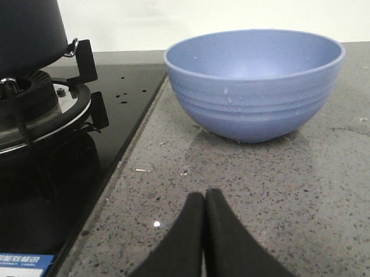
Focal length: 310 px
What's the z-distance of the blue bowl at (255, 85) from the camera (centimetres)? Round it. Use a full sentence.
From where the picture was taken, the blue bowl at (255, 85) is about 20 centimetres away.
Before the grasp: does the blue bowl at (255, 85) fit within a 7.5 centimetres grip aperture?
nope
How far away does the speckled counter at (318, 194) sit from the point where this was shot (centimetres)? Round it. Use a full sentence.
The speckled counter at (318, 194) appears at a camera distance of 21 centimetres.
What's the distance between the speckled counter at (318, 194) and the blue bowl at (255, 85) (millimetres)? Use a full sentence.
A straight line from the speckled counter at (318, 194) to the blue bowl at (255, 85) would be 85 millimetres long.
